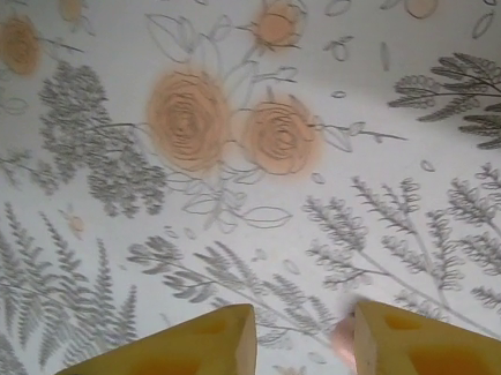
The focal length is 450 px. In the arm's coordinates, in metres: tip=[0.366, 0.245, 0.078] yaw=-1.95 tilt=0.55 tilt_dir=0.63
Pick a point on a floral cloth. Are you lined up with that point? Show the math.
Floral cloth: at (300, 94)
Spot straight below the gripper: (390, 233)
Offset right in the picture ≈ -0.031 m
Offset up in the picture ≈ 0.045 m
Picture right, in the arm's axes = (cos(yaw), sin(yaw)) = (cos(-1.95), sin(-1.95)) = (-0.370, -0.929)
Picture up, in the arm's axes = (-sin(yaw), cos(yaw)) = (0.929, -0.370)
Move = offset right × picture right + offset up × picture up = -0.031 × (-0.370, -0.929) + 0.045 × (0.929, -0.370) = (0.053, 0.012) m
Goal = tip + move = (0.366, 0.245) + (0.053, 0.012) = (0.419, 0.257) m
Length of the move = √(0.053² + 0.012²) = 0.054 m
Lined up (within 0.02 m)? 0.054 ≥ 0.02, so no
